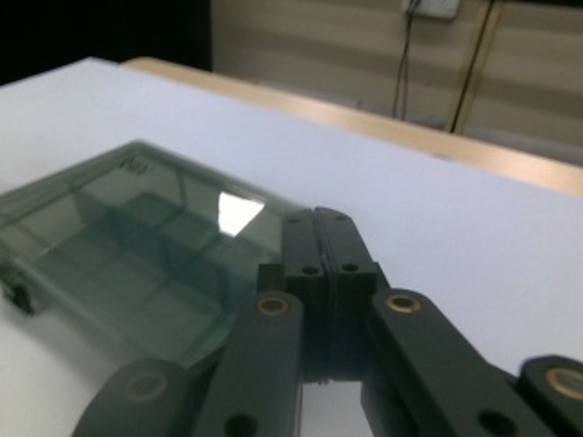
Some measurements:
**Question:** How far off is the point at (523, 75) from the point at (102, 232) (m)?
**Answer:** 1.462 meters.

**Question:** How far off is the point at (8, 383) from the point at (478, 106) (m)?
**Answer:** 1.569 meters.

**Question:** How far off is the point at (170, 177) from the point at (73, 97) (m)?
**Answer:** 0.280 meters.

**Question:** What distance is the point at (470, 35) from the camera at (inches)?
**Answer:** 51.8 inches.

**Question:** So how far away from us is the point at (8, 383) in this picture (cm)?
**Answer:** 20.1 centimeters.

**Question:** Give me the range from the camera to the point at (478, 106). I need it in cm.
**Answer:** 144.4 centimeters.

